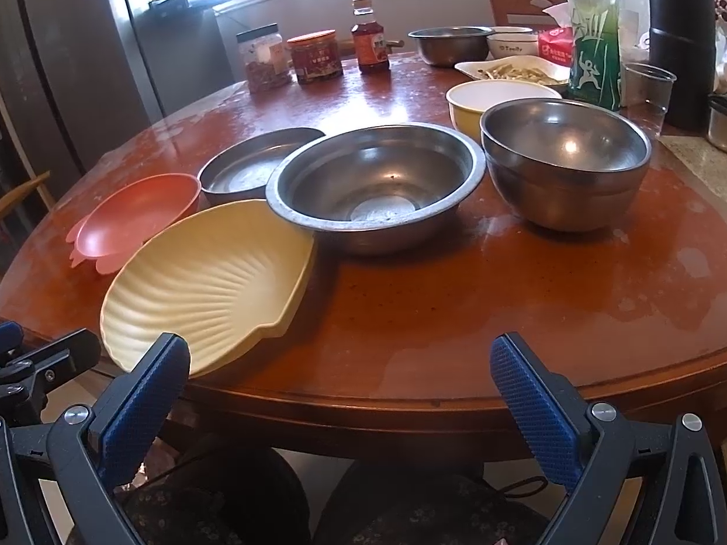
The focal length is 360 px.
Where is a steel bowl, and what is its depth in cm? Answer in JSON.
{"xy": [373, 191], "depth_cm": 28.7}
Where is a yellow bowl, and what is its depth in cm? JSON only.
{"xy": [470, 110], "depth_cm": 27.7}
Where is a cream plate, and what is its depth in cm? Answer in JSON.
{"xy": [224, 278], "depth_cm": 23.1}
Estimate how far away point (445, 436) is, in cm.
14.5
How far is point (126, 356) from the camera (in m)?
0.165
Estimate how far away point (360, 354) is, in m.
0.171
